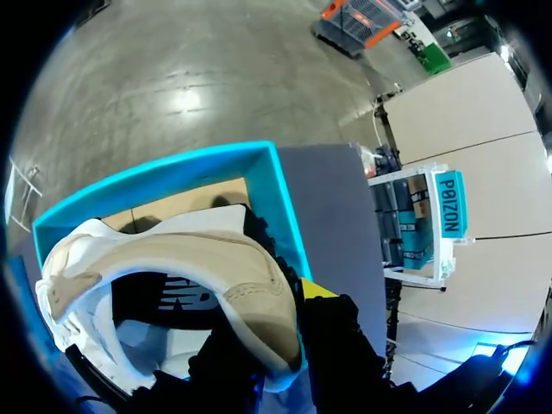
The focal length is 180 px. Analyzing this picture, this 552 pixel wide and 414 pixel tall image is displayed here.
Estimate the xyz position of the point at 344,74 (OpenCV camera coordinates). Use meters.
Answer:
(0.686, -1.674, 1.667)

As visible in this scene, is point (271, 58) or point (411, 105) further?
point (411, 105)

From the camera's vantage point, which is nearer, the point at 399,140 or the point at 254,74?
the point at 254,74

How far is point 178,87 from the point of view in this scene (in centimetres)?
91.1

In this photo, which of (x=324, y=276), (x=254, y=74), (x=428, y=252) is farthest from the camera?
(x=254, y=74)

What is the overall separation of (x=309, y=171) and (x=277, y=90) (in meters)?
1.28

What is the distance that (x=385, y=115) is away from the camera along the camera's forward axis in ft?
5.73

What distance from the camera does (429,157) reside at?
54.50 inches

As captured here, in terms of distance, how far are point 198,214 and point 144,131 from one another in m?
1.24

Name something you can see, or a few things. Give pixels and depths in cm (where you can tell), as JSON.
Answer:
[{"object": "open box", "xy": [285, 208], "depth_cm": 19.2}, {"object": "shoe", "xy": [173, 268]}]

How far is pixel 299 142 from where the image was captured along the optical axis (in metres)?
1.30

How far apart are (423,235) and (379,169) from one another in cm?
64.5

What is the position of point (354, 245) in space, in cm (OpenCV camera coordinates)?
(15.9, 8.0, 41.5)

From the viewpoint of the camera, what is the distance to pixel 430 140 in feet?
4.30

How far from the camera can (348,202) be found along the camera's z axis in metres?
0.42

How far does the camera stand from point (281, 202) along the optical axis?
19.6 centimetres

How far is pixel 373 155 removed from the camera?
4.209 ft

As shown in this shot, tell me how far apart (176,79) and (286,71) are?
38.46 inches
